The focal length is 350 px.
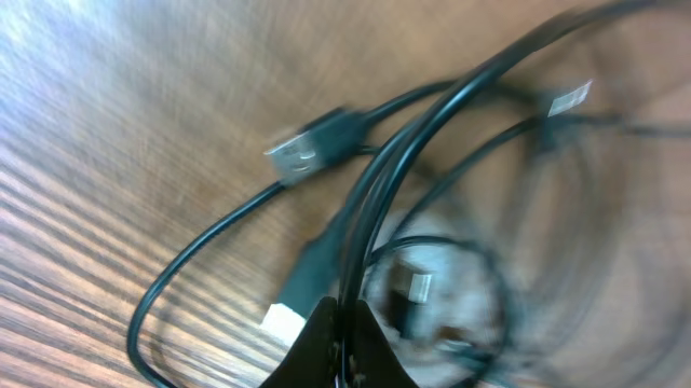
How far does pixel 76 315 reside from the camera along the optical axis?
0.115 meters

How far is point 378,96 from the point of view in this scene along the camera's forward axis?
120mm

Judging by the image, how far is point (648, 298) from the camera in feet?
0.634

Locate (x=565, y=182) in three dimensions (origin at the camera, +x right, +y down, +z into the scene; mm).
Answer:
(97, -5, 153)

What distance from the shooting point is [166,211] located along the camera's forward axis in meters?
0.113

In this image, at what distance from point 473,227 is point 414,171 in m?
0.039

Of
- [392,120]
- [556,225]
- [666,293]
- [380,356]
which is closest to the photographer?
[380,356]

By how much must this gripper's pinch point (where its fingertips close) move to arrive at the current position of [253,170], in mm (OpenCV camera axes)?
(-30, -42, 21)

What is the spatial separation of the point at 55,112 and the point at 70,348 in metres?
0.079

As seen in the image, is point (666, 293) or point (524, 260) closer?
point (524, 260)

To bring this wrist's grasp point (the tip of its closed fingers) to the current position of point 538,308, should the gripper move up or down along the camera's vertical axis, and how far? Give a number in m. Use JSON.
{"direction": "down", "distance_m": 0.023}

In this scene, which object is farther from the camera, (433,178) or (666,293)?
(666,293)

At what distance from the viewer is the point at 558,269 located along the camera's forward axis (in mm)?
168

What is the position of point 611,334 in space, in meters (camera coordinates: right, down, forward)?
(0.149, 0.078, 0.194)

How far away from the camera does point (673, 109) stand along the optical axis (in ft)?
0.519

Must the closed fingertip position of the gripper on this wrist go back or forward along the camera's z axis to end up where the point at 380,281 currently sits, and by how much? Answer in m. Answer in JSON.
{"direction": "forward", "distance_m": 0.046}

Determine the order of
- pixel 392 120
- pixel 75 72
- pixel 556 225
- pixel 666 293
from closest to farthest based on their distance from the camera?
pixel 75 72
pixel 392 120
pixel 556 225
pixel 666 293

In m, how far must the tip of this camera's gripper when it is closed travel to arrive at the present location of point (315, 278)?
0.037

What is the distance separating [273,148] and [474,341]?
0.131 m

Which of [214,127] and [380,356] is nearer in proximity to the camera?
[380,356]

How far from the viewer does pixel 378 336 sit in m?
0.072

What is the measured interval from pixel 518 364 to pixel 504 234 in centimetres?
7.9

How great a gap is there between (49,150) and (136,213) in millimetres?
29

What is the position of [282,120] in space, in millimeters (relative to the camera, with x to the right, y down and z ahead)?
(-21, -24, 114)

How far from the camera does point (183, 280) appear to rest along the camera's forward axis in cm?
12.1

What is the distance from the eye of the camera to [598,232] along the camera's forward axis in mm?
168

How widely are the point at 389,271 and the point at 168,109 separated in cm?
9.7
